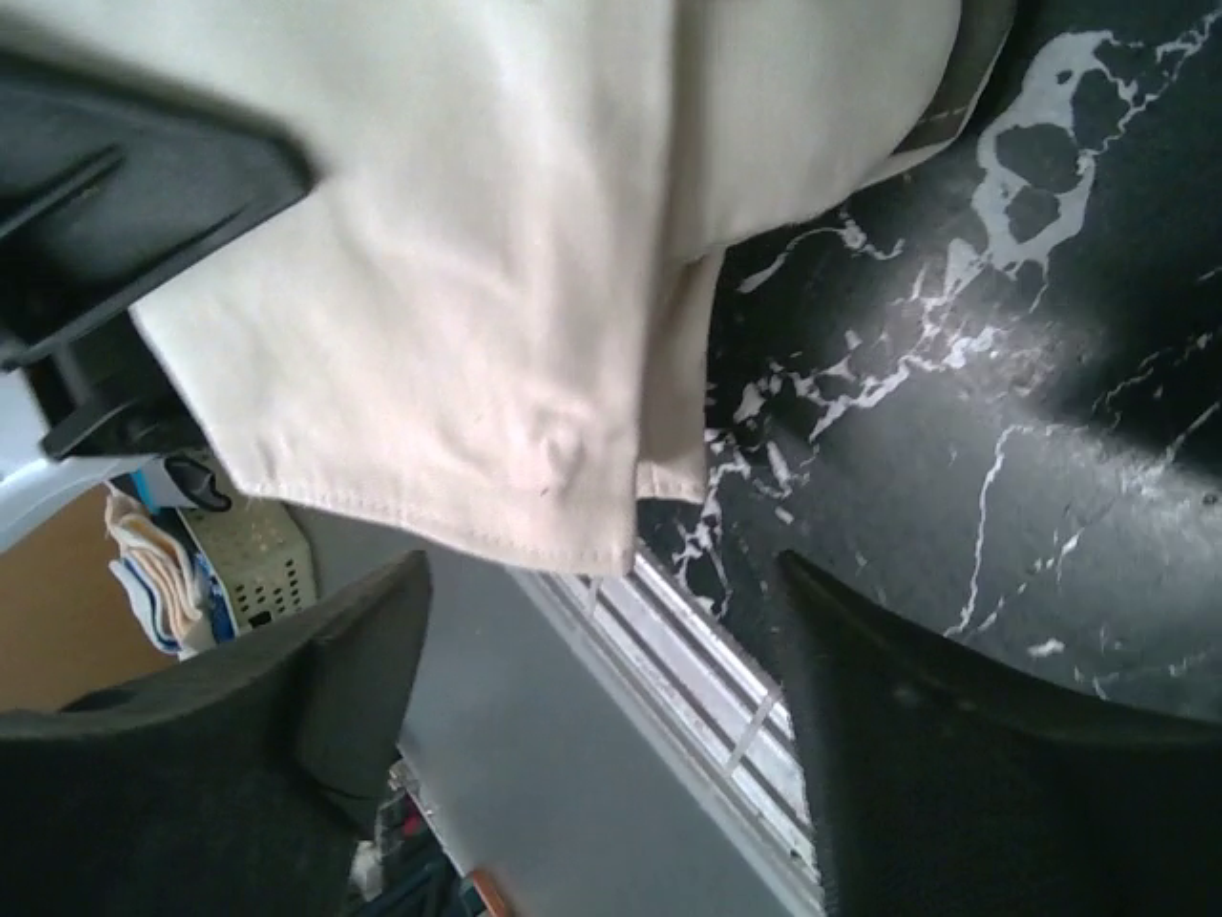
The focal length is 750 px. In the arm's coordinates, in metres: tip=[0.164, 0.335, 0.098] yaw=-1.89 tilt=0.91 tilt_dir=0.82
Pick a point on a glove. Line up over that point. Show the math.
Glove: pixel (459, 287)
Spot straight below the gripper: (856, 433)
Error right in the picture ≈ -0.047 m
Error up in the picture ≈ 0.044 m
Picture right, in the arm's axes = (cos(yaw), sin(yaw)) = (cos(-1.89), sin(-1.89)) = (-0.314, -0.949)
Picture up, in the arm's axes = (-sin(yaw), cos(yaw)) = (0.949, -0.314)
Move = error right × picture right + error up × picture up = -0.047 × (-0.314, -0.949) + 0.044 × (0.949, -0.314) = (0.057, 0.031) m
New position = tip + move = (0.164, 0.335) + (0.057, 0.031) = (0.221, 0.366) m
Length of the move = √(0.057² + 0.031²) = 0.065 m
Lined up to begin with (within 0.02 m)? 0.065 ≥ 0.02, so no
